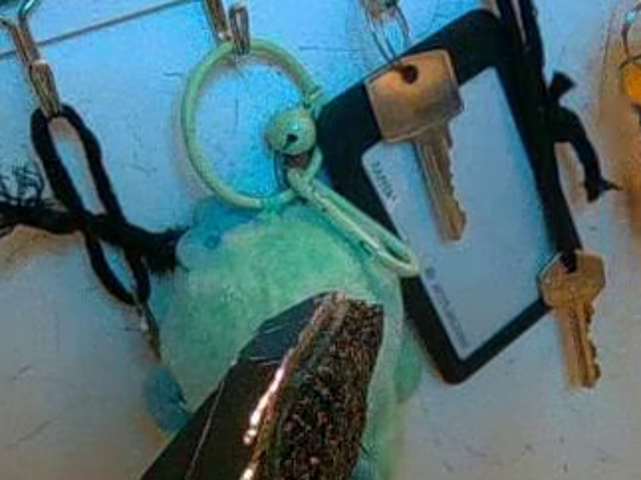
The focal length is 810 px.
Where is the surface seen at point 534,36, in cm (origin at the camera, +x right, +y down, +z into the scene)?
(6.3, -6.0, 23.0)

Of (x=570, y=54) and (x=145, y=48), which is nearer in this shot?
(x=145, y=48)

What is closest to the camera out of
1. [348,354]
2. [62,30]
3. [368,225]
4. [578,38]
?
[348,354]

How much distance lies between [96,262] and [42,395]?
37mm

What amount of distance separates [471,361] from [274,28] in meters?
0.122

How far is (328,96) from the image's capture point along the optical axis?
0.221 meters

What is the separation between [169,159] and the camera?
0.208 metres

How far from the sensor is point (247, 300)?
0.194 metres

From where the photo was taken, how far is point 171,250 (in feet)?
0.679

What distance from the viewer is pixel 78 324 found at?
211 mm

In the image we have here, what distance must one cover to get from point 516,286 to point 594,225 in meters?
0.037

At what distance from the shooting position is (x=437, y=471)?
27.2 centimetres

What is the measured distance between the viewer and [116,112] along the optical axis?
0.658ft

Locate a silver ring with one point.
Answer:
(630, 22)

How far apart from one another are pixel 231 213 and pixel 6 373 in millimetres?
66

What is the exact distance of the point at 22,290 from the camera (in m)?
0.204

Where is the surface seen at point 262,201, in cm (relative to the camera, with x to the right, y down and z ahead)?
(-1.4, -1.0, 20.9)

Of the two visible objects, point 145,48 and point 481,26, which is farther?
point 481,26
